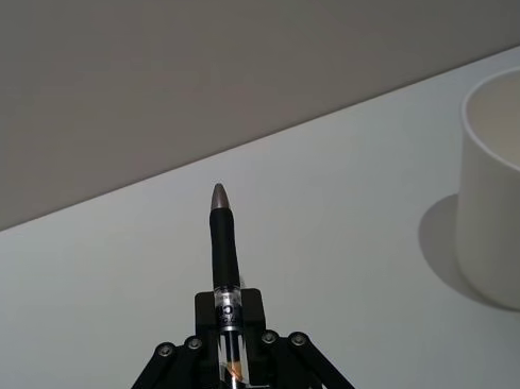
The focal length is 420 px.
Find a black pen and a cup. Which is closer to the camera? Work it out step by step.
Black pen: at (233, 364), depth ~ 15.1 cm
Cup: at (504, 193), depth ~ 17.6 cm
Compare the depths: 15.1 < 17.6
Closer to the camera: black pen
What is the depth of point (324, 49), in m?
0.36
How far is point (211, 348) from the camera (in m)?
0.15
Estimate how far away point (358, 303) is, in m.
0.25
